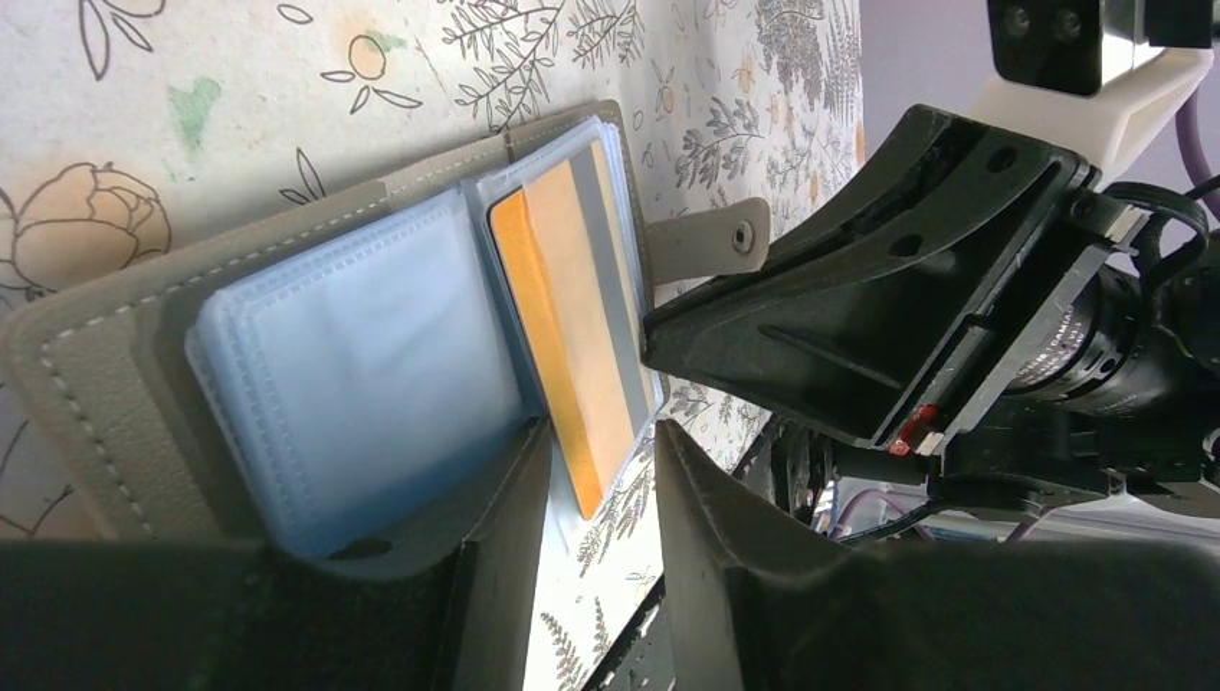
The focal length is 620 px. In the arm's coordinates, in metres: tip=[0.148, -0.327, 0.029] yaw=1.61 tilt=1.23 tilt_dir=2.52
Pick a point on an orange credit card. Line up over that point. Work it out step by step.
Orange credit card: pixel (570, 317)
Going straight down, the gripper lands at: (575, 427)
Error right in the image ≈ -0.001 m
Error up in the image ≈ 0.027 m
Image right, in the arm's axes = (cos(yaw), sin(yaw)) = (cos(1.61), sin(1.61)) = (-0.039, 0.999)
Image up, in the arm's axes = (-sin(yaw), cos(yaw)) = (-0.999, -0.039)
Move = error right × image right + error up × image up = -0.001 × (-0.039, 0.999) + 0.027 × (-0.999, -0.039) = (-0.027, -0.002) m
Target = tip + move = (0.148, -0.327) + (-0.027, -0.002) = (0.121, -0.329) m
Distance to move = √((-0.027)² + (-0.002)²) = 0.027 m
Already lined up (within 0.02 m)? 0.027 ≥ 0.02, so no
